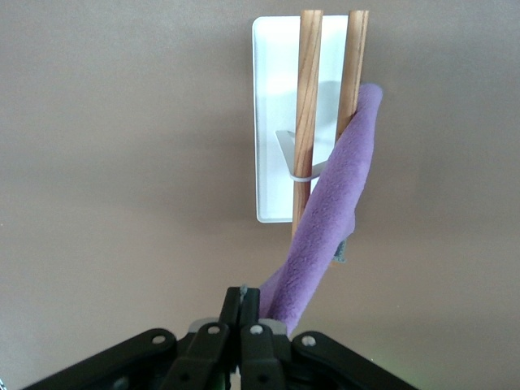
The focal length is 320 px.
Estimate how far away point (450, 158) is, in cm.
39.7
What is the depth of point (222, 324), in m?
0.12
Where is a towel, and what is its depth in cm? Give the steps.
Position in the image: (327, 223)
Edges: (309, 197), (354, 220)
Span in pixels = √((354 − 309)² + (220 − 197)²) = 51 px
Real span ≈ 3.1 cm
Distance = focal length × real span ÷ span in pixels = 320 × 3.1 ÷ 51 = 19.5 cm
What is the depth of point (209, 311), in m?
0.51
